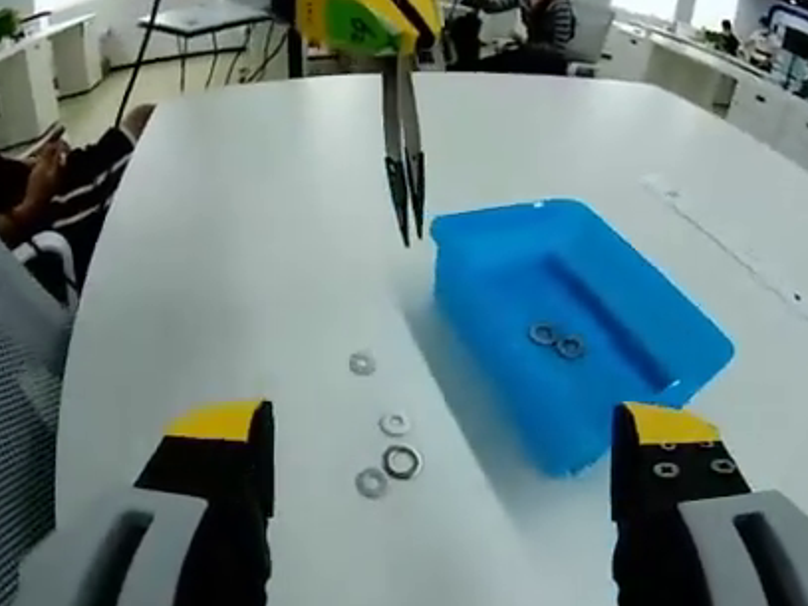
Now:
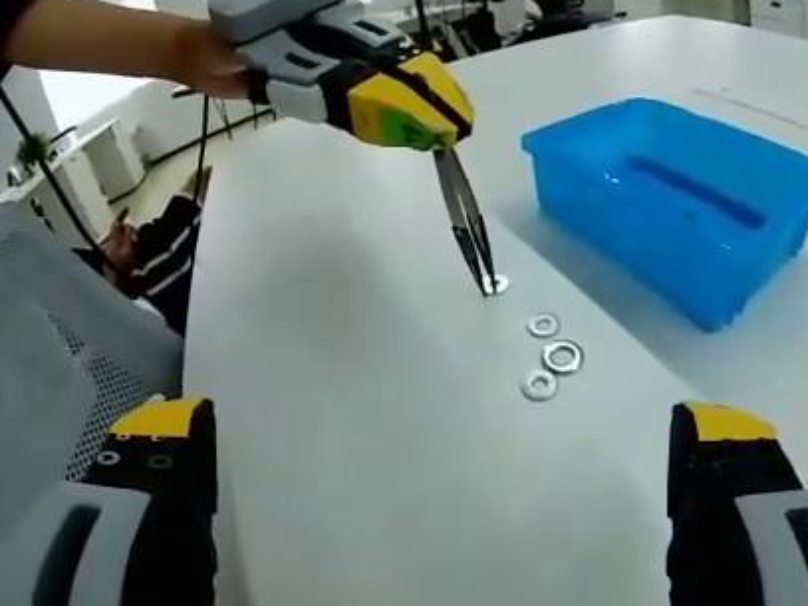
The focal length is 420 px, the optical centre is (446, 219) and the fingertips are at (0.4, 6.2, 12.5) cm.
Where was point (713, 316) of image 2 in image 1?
[560, 464]
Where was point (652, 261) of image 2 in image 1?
[518, 395]
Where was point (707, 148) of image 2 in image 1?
[623, 276]
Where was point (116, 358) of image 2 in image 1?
[9, 327]
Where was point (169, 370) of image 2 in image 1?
[55, 346]
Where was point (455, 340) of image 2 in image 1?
[312, 414]
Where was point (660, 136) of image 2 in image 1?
[579, 246]
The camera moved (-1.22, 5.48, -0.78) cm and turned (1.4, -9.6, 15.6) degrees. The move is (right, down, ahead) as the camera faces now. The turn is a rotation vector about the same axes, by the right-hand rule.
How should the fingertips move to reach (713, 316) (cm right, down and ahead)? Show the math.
Match in image 1: (560, 464)
Lens distortion: too large to triangulate
Estimated depth ≈ 16.0 cm
Right of the camera ≈ 12.2 cm
Down from the camera ≈ 4.5 cm
Offset = (right, down, depth) − fingertips = (12.2, 4.5, 16.0) − (0.4, 6.2, 12.5) = (11.8, -1.7, 3.5) cm
Between the fingers? no
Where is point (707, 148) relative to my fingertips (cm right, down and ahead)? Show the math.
Match in image 1: (623, 276)
Lens distortion: too large to triangulate
Estimated depth ≈ 24.7 cm
Right of the camera ≈ 18.0 cm
Down from the camera ≈ -4.9 cm
Offset = (right, down, depth) − fingertips = (18.0, -4.9, 24.7) − (0.4, 6.2, 12.5) = (17.6, -11.1, 12.2) cm
Between the fingers? no
